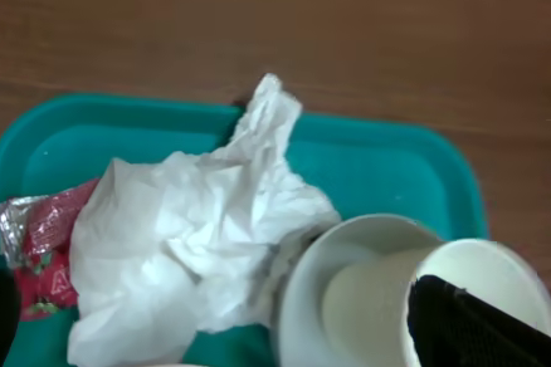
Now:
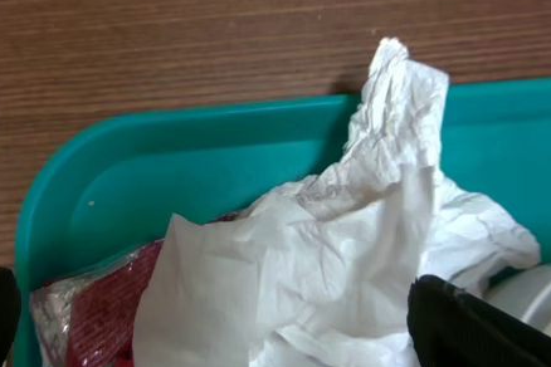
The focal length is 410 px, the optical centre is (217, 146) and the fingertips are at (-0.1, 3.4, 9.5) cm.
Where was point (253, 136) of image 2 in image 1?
[173, 124]
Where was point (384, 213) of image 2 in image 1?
[241, 172]
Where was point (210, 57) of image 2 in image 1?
[151, 65]
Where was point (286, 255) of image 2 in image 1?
[180, 191]
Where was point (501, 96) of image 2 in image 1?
[338, 126]
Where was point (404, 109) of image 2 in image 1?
[270, 120]
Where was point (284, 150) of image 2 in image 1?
[193, 138]
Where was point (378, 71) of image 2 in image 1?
[260, 93]
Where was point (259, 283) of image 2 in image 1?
[161, 204]
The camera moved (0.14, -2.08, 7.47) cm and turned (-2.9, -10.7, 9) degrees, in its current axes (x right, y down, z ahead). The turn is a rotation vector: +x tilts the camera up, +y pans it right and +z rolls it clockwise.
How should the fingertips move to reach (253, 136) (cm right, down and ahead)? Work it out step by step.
Same point in image 1: (173, 124)
Lens distortion: small
With the camera's turn undone = (173, 124) rotated by (2.9, 10.7, -9) degrees = (245, 104)
Parallax in y = 104 - 136 = -32 px
Pixels from centre = 104 - 146 = -42 px
Depth = (focal length * move down - pixels from centre * move ahead) / parallax = (410 * (-2.08) - (-42) * 7.47) / (-32) = (-852.8 - (-313.74)) / (-32) = -539.06 / (-32) = 16.8 cm
Right of the camera = (x - centre x) * depth / focal length = (253 - 217) * 16.8 / 410 = 1.5 cm
Down from the camera = (y - centre y) * depth / focal length = (136 - 146) * 16.8 / 410 = -0.4 cm
Offset = (right, down, depth) - fingertips = (1.5, -0.4, 16.8) - (-0.1, 3.4, 9.5) = (1.6, -3.8, 7.3) cm
Is that point where the fingertips would close? no
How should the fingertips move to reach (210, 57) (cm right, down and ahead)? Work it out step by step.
Same point in image 1: (151, 65)
Lens distortion: small
With the camera's turn undone = (151, 65) rotated by (2.9, 10.7, -9) degrees = (214, 50)
Parallax in y = 50 - 57 = -7 px, too small to triangulate
Depth by eye ~ 19.4 cm
Right of the camera = (x - centre x) * depth / focal length = (210 - 217) * 19.4 / 410 = -0.3 cm
Down from the camera = (y - centre y) * depth / focal length = (57 - 146) * 19.4 / 410 = -4.2 cm
Offset = (right, down, depth) - fingertips = (-0.3, -4.2, 19.4) - (-0.1, 3.4, 9.5) = (-0.2, -7.6, 9.9) cm
Is that point where the fingertips would close? no
